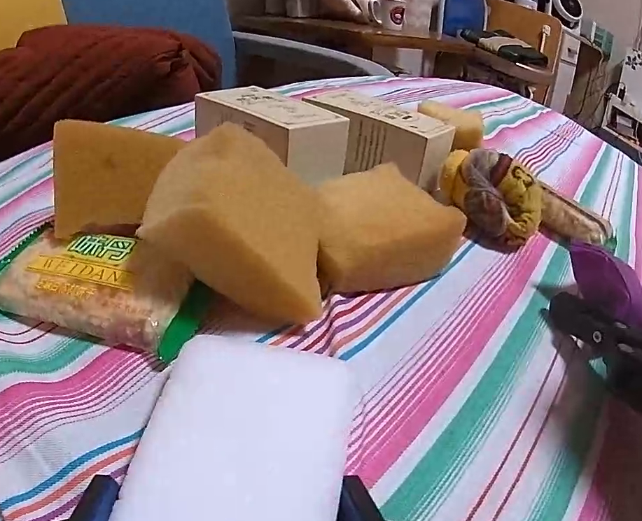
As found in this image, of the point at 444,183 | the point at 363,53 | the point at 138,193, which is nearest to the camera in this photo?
the point at 138,193

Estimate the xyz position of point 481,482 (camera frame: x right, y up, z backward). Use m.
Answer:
(0.058, -0.070, -0.125)

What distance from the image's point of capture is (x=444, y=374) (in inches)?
6.37

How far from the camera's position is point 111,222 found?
179mm

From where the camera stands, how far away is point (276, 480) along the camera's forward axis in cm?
9.7

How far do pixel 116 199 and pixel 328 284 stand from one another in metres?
0.102

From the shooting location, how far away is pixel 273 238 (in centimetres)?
15.2

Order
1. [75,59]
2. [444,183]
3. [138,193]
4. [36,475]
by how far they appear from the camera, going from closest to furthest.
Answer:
[36,475], [138,193], [444,183], [75,59]

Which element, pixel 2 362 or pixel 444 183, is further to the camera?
pixel 444 183

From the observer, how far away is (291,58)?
0.847 metres

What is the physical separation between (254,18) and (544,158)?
3.442ft

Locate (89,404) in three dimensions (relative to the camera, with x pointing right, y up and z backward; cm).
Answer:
(-7.8, -4.7, -12.5)

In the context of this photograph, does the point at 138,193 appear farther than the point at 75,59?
No

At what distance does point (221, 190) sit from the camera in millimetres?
142

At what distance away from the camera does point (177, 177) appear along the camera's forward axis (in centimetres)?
15.1

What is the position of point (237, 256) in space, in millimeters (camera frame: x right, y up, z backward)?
(-27, 2, -141)

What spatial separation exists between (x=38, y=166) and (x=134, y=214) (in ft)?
0.563

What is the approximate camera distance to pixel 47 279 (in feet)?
0.503

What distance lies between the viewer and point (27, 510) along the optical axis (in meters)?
0.086

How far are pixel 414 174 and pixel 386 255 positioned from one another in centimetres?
10.2

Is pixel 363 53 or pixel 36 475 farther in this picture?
pixel 363 53

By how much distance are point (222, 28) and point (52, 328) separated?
0.962 meters

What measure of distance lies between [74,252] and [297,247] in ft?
0.319
